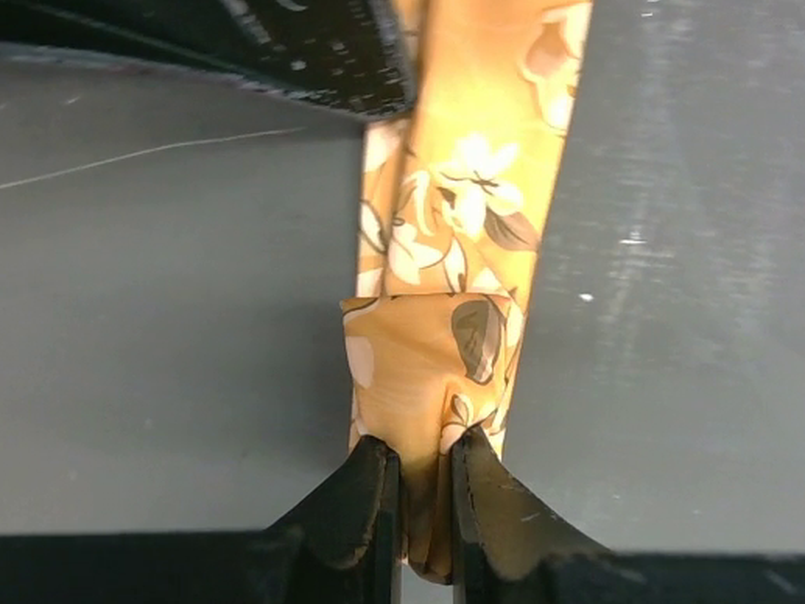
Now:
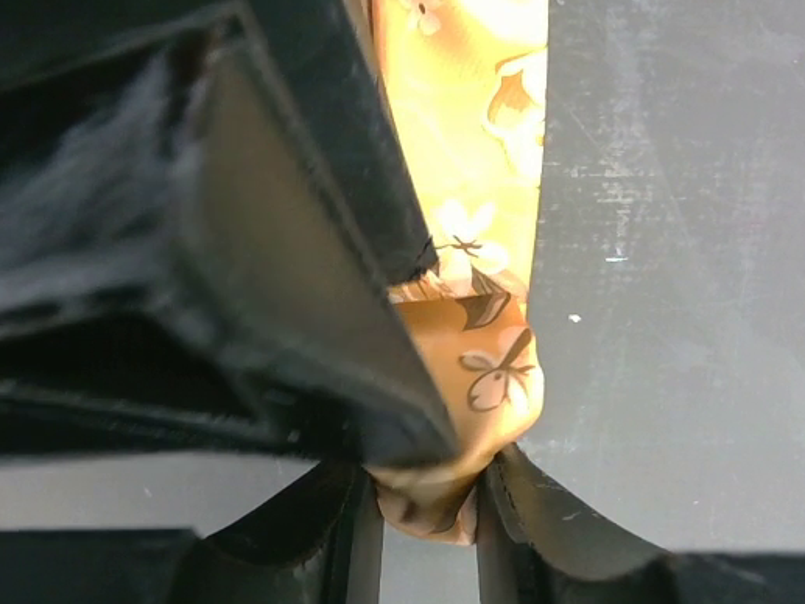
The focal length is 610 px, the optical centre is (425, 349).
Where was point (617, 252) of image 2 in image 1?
[634, 235]
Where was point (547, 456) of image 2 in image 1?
[542, 439]
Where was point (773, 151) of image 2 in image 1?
[795, 150]
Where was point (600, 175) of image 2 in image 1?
[622, 156]
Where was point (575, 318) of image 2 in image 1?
[586, 297]
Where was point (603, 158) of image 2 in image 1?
[626, 139]
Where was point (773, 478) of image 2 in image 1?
[777, 493]
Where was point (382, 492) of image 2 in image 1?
moved
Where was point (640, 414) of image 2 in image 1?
[644, 406]
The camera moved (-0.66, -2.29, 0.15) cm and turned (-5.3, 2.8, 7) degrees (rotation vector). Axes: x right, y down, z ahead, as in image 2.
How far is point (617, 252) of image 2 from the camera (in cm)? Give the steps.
Same point in image 1: (634, 235)
Lens distortion: small
Without the rotation = (634, 235) rotated by (5.3, -2.8, -7) degrees = (587, 154)
Parallax in y = 154 - 252 = -98 px
Pixels from centre = 154 - 349 = -195 px
Depth = (focal length * move down - pixels from centre * move ahead) / parallax = (610 * (-2.29) - (-195) * 0.15) / (-98) = (-1396.9 - (-29.25)) / (-98) = -1367.65 / (-98) = 14.0 cm
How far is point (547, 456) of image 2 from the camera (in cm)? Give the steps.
Same point in image 1: (542, 439)
Lens distortion: small
Without the rotation = (542, 439) rotated by (5.3, -2.8, -7) degrees = (517, 369)
Parallax in y = 369 - 456 = -87 px
Pixels from centre = 369 - 349 = 20 px
Depth = (focal length * move down - pixels from centre * move ahead) / parallax = (610 * (-2.29) - 20 * 0.15) / (-87) = (-1396.9 - 3) / (-87) = -1399.9 / (-87) = 16.1 cm
